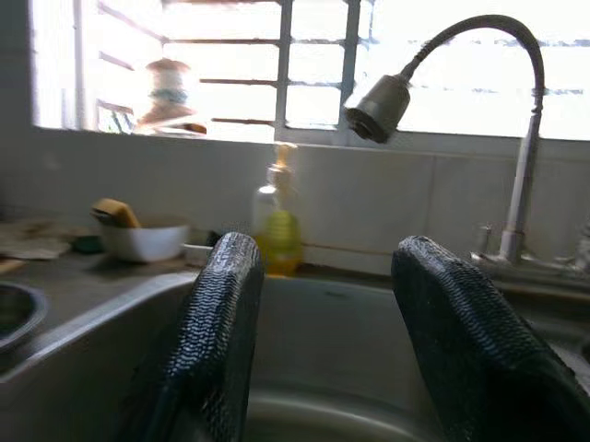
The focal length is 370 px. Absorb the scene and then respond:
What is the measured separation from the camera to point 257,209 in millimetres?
521

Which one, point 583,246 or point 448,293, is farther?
point 583,246

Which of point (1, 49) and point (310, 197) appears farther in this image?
point (1, 49)

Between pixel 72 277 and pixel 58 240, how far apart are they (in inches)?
7.00

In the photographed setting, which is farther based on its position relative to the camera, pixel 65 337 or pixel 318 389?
pixel 318 389

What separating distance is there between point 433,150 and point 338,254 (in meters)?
0.21

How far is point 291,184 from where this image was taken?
0.52 metres

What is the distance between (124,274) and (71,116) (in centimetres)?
43.8

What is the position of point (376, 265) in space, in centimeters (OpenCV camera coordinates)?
(11.9, 7.2, 54.8)

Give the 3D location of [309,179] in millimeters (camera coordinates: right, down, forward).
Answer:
(20, -56, 556)

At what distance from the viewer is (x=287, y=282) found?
51.4cm

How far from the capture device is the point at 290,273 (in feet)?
1.74

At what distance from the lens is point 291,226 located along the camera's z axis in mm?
505

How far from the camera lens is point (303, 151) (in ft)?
1.82

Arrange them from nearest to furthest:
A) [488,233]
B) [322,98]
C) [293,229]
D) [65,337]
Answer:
[65,337] → [488,233] → [293,229] → [322,98]

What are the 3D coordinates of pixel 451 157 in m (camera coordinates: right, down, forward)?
(0.215, -0.083, 0.515)

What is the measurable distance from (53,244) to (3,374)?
356mm

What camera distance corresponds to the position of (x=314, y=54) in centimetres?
61.6

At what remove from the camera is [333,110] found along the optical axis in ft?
2.02

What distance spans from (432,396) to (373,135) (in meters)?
0.28

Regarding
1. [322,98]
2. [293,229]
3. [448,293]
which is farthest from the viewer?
[322,98]

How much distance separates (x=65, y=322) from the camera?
1.081ft

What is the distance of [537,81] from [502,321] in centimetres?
44.7
